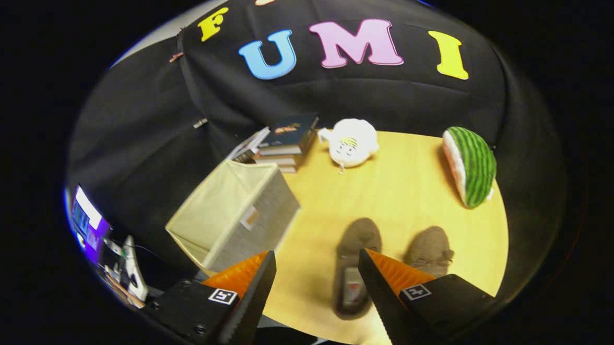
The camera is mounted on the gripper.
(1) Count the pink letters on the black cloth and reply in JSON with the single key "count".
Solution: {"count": 1}
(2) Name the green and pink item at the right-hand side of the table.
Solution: a watermelon slice plush
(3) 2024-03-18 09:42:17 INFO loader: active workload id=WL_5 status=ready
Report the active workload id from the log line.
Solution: WL_5
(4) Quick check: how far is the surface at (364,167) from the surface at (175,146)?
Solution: The actual distance between the surface at (364,167) and the surface at (175,146) is close to 42 inches.
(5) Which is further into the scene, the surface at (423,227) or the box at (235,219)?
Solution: When the surface at (423,227) and the box at (235,219) are compared by camera distance, the farther is the surface at (423,227).
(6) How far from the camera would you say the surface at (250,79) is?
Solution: Looking through the camera, the surface at (250,79) is about 30 inches away.
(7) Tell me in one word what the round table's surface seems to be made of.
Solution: wood
